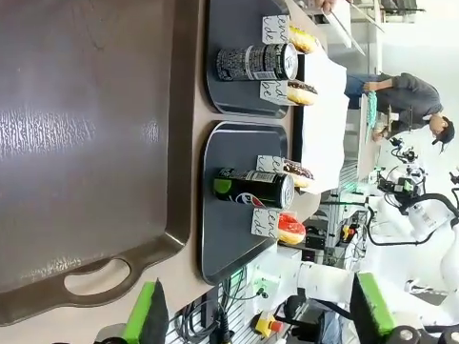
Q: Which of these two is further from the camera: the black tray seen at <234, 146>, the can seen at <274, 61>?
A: the black tray
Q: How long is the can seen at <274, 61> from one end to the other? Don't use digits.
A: one hundred sixteen millimetres
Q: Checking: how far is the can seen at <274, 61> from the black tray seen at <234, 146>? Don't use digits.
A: one hundred eighty-three millimetres
